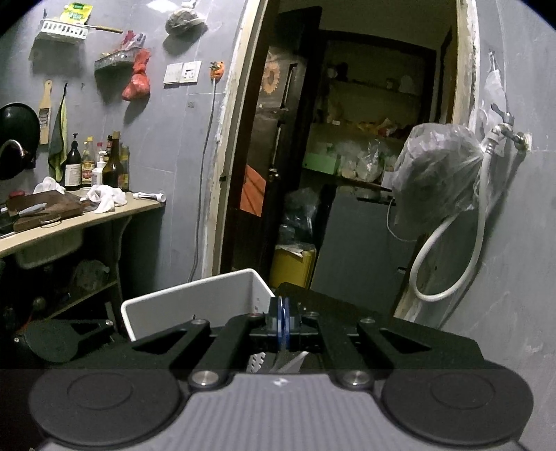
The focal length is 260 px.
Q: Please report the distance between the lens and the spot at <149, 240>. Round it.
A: 101 cm
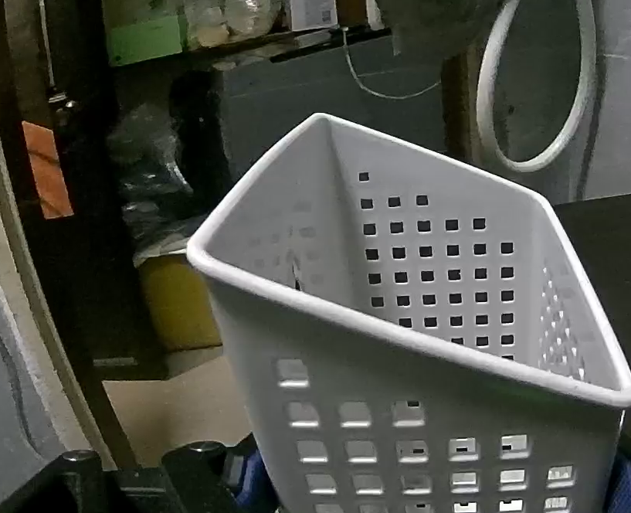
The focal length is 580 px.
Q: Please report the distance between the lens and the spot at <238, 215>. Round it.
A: 13 cm
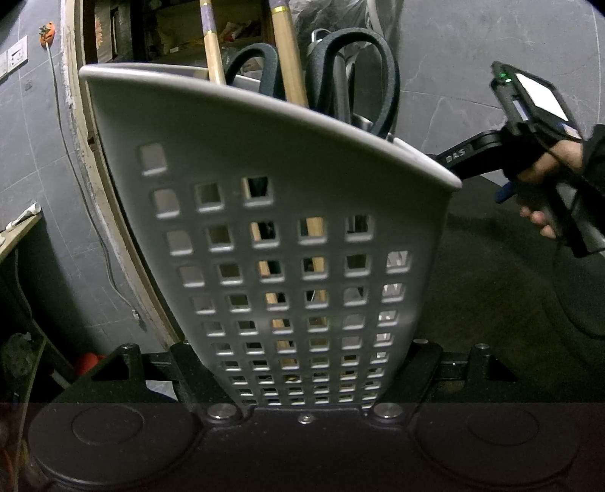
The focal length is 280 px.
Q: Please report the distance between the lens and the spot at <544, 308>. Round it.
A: 18 cm
